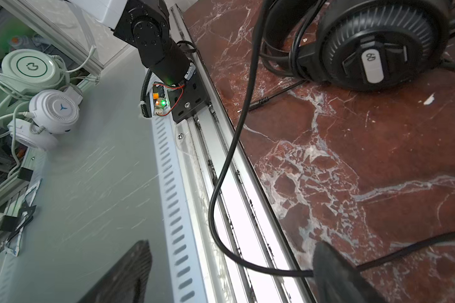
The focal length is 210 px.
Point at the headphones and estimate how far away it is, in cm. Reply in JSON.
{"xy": [382, 32], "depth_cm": 16.5}
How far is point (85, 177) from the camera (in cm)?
41.6
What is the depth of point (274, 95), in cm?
28.3
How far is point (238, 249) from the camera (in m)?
0.223
